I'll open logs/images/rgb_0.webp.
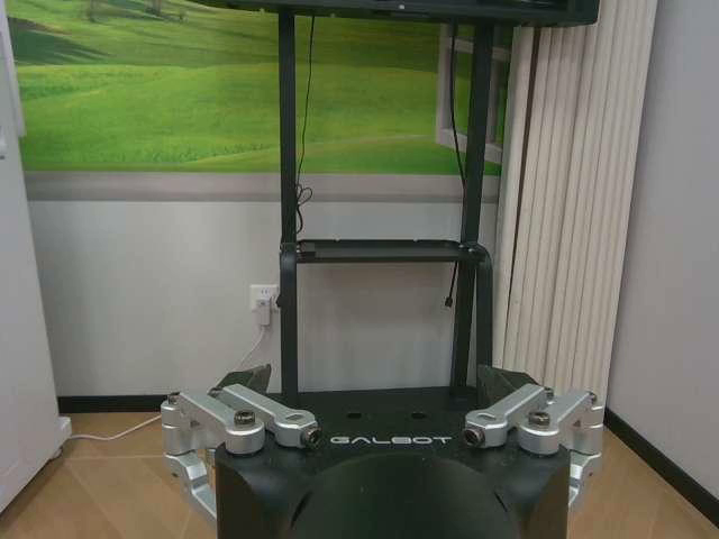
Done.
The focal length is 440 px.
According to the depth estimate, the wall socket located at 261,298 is 1.38 m from the camera.
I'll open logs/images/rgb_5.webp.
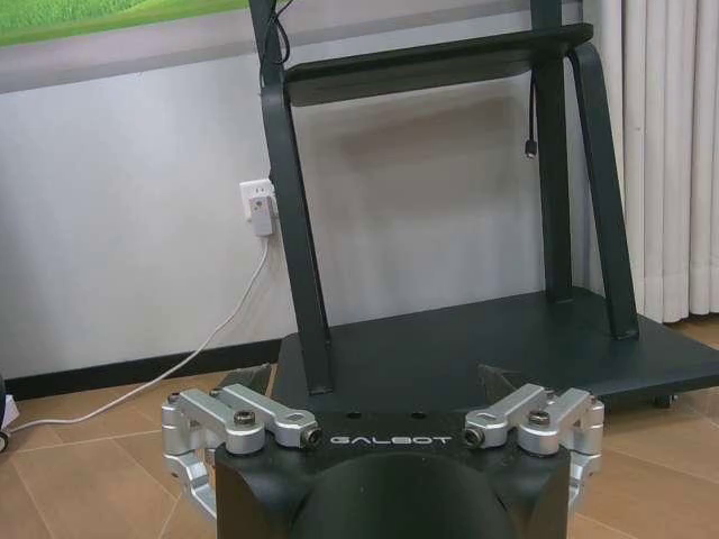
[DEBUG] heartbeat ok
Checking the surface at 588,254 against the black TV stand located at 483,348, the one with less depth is the black TV stand located at 483,348.
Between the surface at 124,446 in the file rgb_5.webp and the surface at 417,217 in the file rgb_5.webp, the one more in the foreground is the surface at 124,446 in the file rgb_5.webp.
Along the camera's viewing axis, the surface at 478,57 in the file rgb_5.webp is 0.69 m out.
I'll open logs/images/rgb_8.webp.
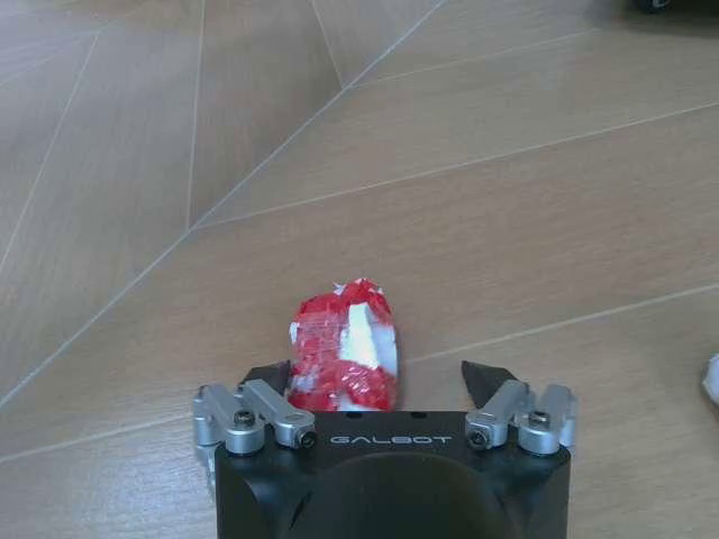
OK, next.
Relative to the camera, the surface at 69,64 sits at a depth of 0.52 m.
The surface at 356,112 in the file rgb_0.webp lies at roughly 1.28 m from the camera.
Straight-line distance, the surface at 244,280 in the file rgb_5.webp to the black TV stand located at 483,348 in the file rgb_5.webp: 0.56 m.
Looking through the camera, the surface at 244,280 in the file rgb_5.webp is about 1.03 m away.
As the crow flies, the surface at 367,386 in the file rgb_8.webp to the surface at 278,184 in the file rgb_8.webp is 0.20 m.
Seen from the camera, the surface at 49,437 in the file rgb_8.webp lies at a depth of 0.23 m.
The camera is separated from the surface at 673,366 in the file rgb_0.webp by 1.17 m.
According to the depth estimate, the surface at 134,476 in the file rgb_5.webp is 0.72 m from the camera.
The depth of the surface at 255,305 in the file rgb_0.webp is 1.38 m.
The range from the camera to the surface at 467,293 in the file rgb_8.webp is 0.25 m.
